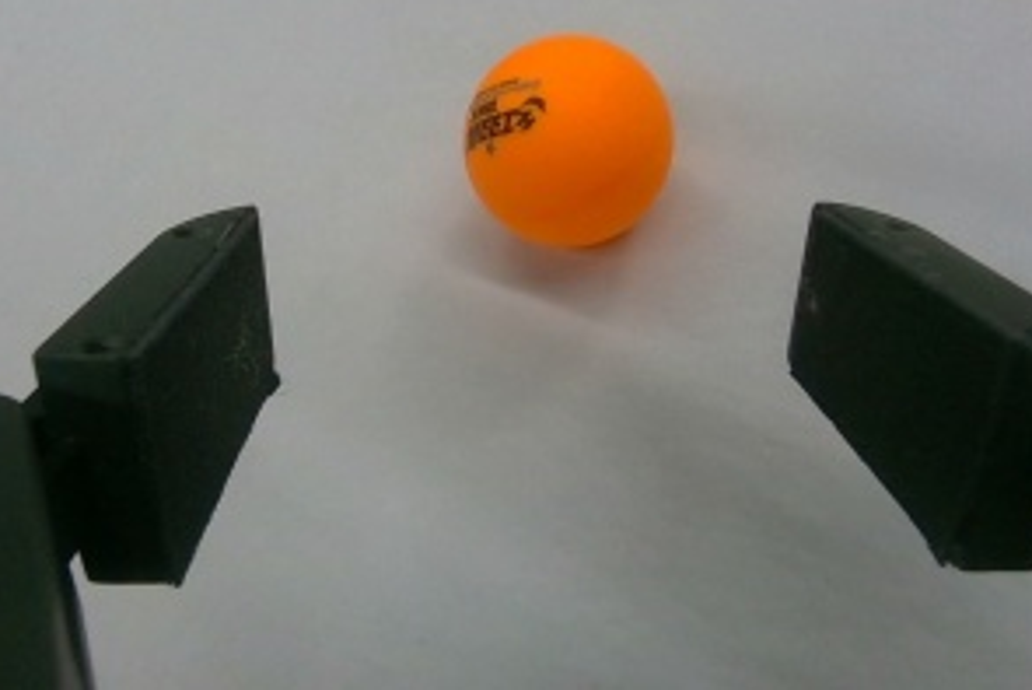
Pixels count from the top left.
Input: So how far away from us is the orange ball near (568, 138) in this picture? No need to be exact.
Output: 13cm
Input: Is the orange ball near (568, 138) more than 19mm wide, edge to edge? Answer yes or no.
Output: yes
